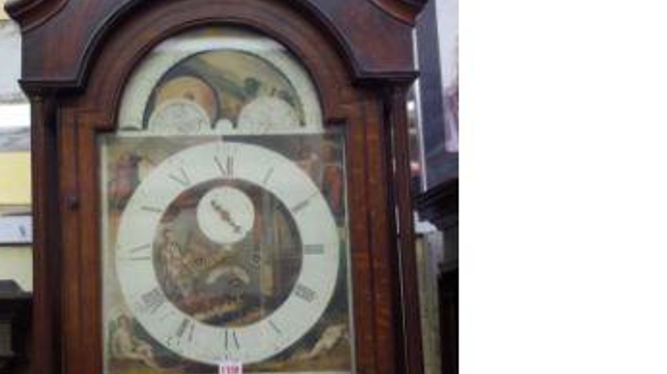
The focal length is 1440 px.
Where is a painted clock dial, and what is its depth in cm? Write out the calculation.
Location: (222, 218)
Opposite edges: (214, 29), (234, 365)
Apparent size = sqrt((234 - 214)^2 + (365 - 29)^2) = 337 px
Real size: about 45.7 cm
Distance = focal length * real size / apparent size = 1440 * 45.7 / 337 = 195.3 cm
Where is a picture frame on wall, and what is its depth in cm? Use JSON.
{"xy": [436, 62], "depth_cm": 253.2}
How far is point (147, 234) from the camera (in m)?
1.961
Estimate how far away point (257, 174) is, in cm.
197.7
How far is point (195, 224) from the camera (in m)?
1.966
